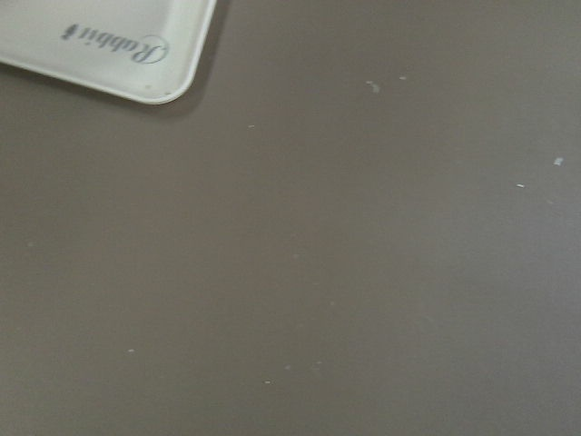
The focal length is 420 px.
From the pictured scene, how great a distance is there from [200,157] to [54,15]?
17.5cm

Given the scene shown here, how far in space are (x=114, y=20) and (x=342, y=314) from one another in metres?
0.313

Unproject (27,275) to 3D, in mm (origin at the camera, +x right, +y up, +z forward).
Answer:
(-210, -44, 335)

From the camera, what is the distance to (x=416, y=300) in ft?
1.130

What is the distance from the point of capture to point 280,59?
36.5cm

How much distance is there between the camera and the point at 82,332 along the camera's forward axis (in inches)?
13.07

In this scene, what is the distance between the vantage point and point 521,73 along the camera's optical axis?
0.371 metres

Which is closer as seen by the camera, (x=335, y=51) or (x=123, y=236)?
(x=123, y=236)

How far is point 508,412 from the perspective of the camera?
0.337 metres

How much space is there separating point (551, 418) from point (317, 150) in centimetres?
28.8

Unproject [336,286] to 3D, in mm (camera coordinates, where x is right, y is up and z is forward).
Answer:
(37, -54, 343)

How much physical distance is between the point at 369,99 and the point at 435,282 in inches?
6.47

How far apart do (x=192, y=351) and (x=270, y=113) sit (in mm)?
206

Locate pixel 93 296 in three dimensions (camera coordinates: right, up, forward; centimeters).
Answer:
(-15.7, -6.0, 33.5)

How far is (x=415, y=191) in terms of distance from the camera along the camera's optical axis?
35.5 centimetres

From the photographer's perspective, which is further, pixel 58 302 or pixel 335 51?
pixel 335 51

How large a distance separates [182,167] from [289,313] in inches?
5.86

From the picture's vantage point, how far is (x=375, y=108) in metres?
0.362

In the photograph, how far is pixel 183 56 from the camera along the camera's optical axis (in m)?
0.357

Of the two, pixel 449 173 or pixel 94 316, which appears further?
pixel 449 173

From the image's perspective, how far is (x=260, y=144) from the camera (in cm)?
35.5
